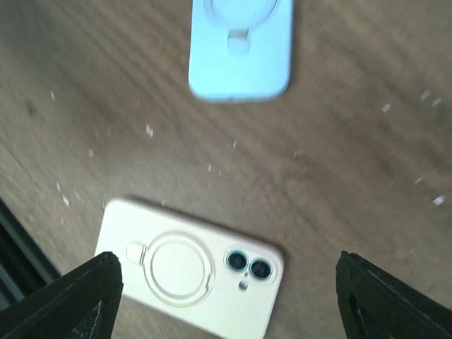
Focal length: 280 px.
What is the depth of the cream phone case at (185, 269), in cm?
22.6
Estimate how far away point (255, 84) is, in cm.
19.8
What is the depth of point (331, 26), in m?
0.20
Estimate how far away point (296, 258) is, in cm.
20.2
